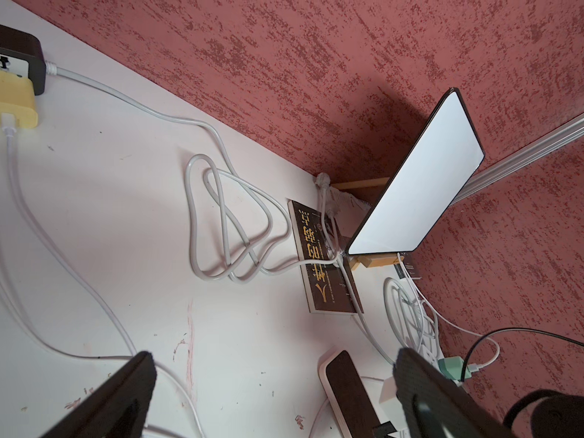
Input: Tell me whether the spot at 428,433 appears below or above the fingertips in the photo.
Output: The spot at 428,433 appears below the fingertips in the photo.
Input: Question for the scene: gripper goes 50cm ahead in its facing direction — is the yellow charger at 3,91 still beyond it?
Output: no
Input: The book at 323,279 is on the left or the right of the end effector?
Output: From what I can see, right.
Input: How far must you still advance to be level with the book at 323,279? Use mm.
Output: Estimated 291mm.
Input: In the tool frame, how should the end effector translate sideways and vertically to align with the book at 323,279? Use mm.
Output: Aligning the claw with the book at 323,279 in the gripper frame takes 87mm to the right and 203mm down.
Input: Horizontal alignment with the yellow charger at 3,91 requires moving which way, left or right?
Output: Confirmed: left.
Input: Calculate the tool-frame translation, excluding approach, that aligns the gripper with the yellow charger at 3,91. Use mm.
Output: The gripper should go 259mm to the left and 84mm up.
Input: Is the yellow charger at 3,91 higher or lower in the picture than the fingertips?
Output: In the picture, the yellow charger at 3,91 appears higher than the fingertips.
